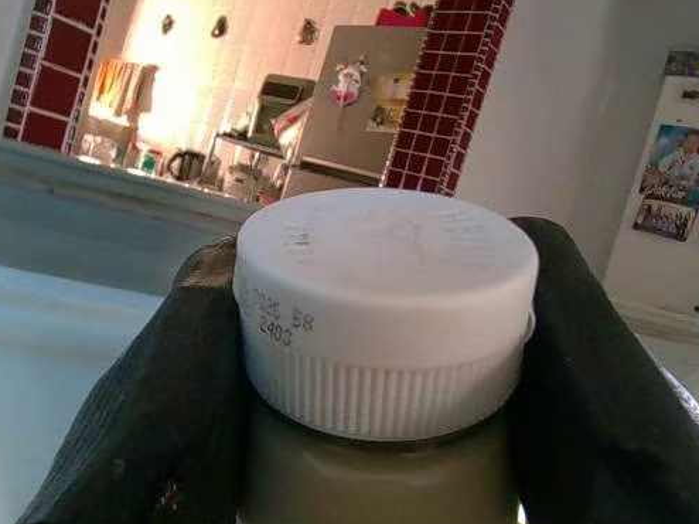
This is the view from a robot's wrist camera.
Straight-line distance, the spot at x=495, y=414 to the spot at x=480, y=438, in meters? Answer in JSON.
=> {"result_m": 0.003}
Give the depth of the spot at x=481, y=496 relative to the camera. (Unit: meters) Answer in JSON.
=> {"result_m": 0.068}
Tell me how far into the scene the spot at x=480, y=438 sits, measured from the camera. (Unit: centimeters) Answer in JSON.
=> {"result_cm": 6.7}
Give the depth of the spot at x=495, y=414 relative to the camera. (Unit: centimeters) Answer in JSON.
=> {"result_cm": 6.8}
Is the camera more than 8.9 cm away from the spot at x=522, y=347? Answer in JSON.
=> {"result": false}
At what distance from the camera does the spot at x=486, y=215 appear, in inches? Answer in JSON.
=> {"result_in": 3.2}
